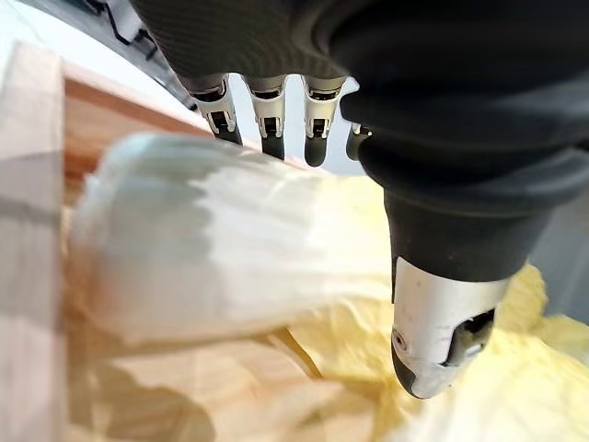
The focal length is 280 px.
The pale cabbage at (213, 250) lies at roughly 11.7 cm from the camera.
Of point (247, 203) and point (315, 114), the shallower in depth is point (247, 203).
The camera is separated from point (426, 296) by 6.8 cm.
